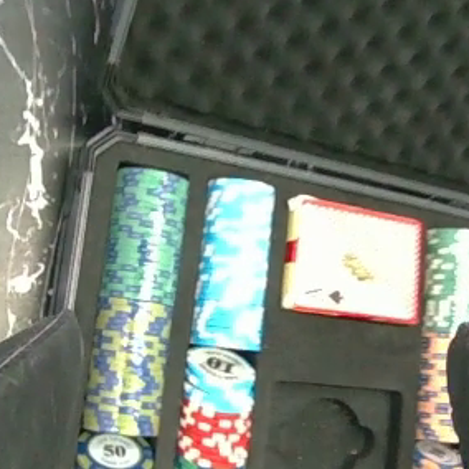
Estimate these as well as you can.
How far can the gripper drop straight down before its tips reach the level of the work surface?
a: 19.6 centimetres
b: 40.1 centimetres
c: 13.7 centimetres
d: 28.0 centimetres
d
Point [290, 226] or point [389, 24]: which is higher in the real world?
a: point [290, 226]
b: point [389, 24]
b
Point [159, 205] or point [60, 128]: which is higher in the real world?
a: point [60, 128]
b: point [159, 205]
b
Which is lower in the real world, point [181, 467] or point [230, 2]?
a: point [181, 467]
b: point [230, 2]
a
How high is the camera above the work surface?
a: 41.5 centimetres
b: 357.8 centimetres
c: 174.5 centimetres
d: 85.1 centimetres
a
